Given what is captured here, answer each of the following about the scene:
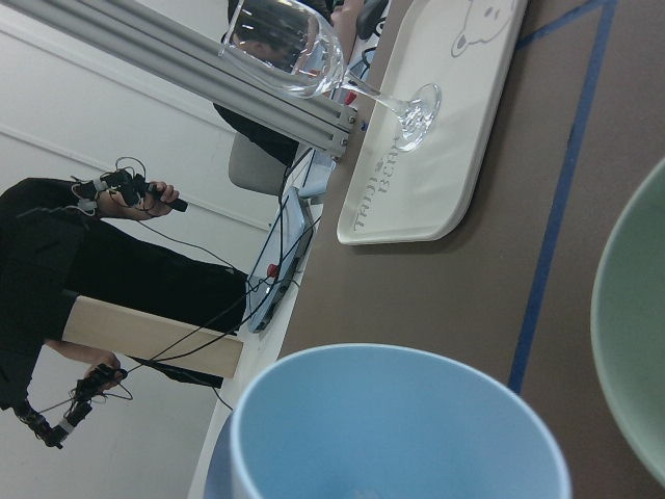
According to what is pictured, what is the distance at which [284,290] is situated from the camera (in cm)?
101.2

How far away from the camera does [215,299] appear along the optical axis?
5.237 feet

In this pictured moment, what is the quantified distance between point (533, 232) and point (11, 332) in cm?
109.3

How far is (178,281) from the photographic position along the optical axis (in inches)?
61.30

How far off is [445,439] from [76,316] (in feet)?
3.60

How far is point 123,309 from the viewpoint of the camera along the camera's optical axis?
112.2 cm

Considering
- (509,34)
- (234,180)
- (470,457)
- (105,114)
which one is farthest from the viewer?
(105,114)

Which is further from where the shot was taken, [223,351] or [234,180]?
[234,180]

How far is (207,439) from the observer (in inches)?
48.15

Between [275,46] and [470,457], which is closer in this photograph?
[470,457]

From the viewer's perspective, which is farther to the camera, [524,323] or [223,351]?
[223,351]

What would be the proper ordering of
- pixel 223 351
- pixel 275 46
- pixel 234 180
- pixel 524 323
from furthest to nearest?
pixel 234 180, pixel 223 351, pixel 275 46, pixel 524 323

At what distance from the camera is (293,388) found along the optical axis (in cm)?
16.0

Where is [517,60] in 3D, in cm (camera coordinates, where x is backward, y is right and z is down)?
(-36.2, 13.9, -14.4)

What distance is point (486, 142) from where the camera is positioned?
0.36 metres

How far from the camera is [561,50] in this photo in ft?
1.05

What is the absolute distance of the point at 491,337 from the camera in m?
0.29

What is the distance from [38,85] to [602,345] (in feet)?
8.52

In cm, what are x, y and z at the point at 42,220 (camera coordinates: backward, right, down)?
(-103.7, -62.6, -6.7)

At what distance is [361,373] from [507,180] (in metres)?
0.21

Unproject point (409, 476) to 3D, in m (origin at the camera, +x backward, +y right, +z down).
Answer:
(-0.166, 0.026, 0.077)

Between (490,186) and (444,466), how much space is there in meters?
0.23
